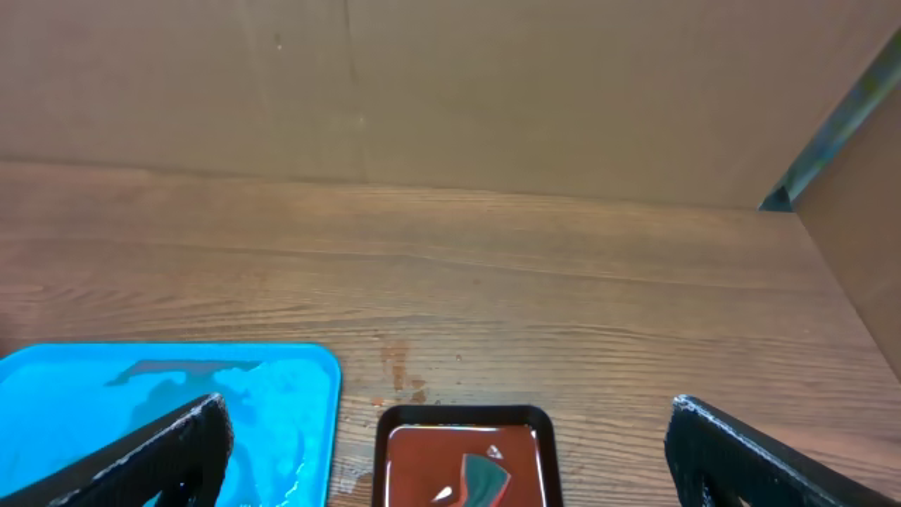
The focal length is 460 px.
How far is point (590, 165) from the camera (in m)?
0.724
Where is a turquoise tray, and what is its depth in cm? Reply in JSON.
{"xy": [83, 389], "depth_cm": 53.2}
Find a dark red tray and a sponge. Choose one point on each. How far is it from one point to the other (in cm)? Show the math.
Dark red tray: at (410, 465), depth: about 48.6 cm
Sponge: at (482, 482), depth: about 47.6 cm
Gap across the image: about 7.7 cm
Depth gap = 48.6 - 47.6 = 1.0 cm
Distance = sqrt(gap across the image^2 + depth gap^2) = sqrt(7.7^2 + 1.0^2) = 7.8 cm
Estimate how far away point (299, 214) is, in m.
0.731
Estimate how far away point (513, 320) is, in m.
0.611
